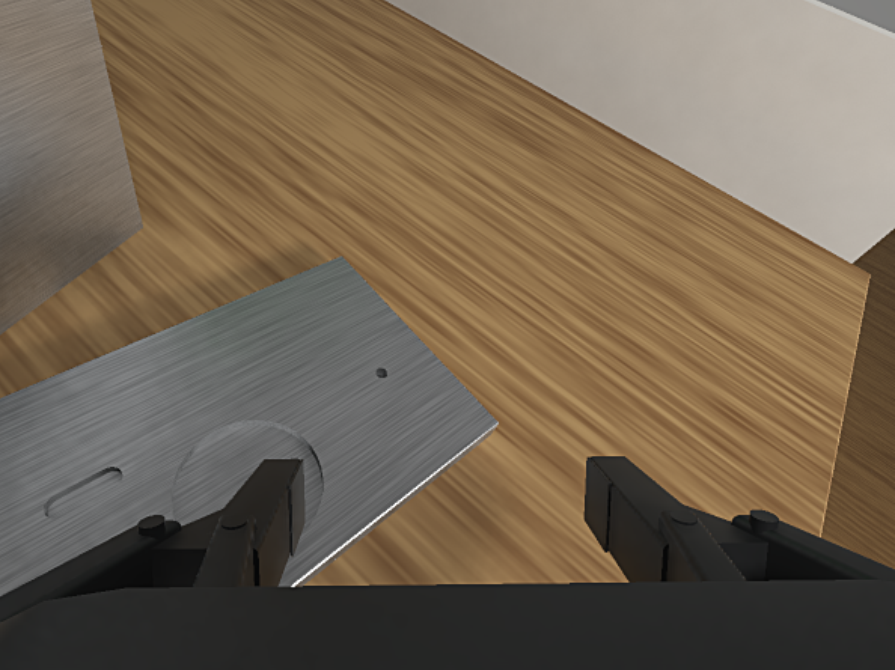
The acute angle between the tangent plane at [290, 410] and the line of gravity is 90 deg.
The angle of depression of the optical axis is 49 deg.
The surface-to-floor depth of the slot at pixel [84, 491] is 0.4 centimeters.
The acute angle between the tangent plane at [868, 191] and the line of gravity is 0 deg.
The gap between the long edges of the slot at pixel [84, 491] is 0.8 centimeters.
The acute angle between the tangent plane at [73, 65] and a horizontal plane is 90 deg.
